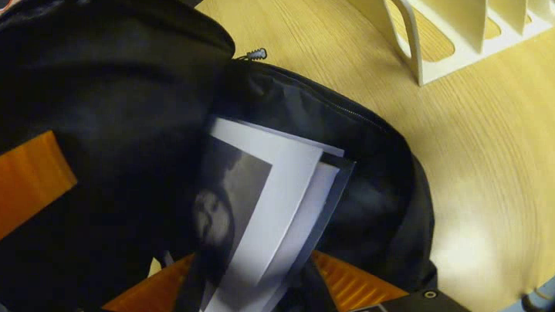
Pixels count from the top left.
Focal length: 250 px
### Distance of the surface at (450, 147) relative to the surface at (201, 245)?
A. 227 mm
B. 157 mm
A.

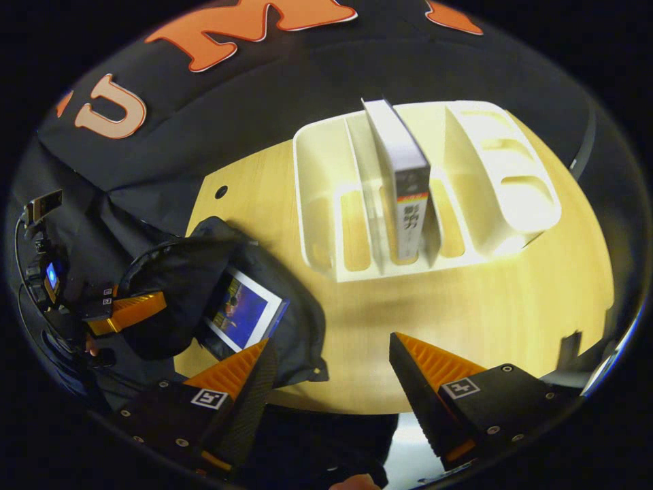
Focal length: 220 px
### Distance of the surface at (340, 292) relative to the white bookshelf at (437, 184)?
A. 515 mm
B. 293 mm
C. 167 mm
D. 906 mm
B.

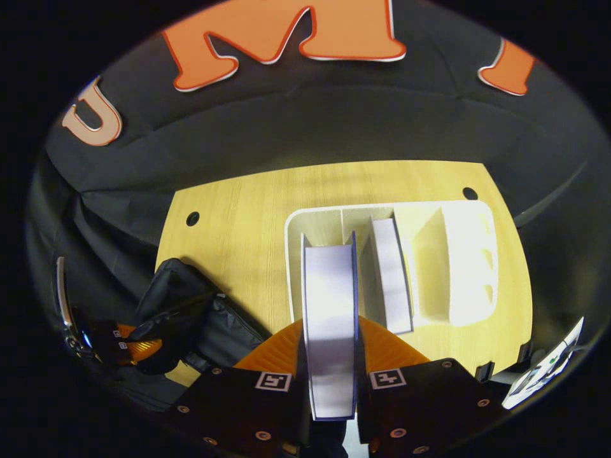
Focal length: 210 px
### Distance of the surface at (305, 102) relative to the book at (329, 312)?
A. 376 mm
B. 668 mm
A.

